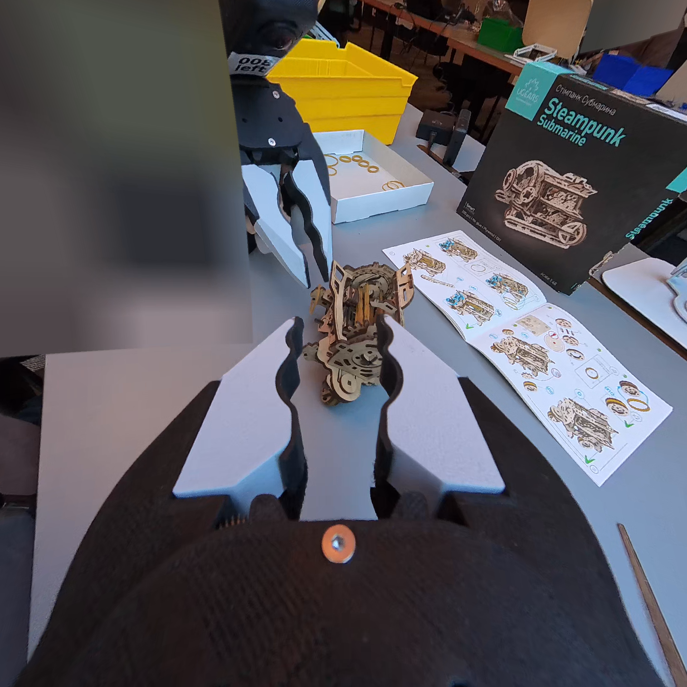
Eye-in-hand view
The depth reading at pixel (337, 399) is 0.213 m.
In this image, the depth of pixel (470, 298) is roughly 0.322 m.
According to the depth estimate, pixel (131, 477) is 0.065 m from the camera.
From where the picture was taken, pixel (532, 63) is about 0.306 m away.
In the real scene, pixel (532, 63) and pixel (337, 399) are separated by 0.407 m, point to point.
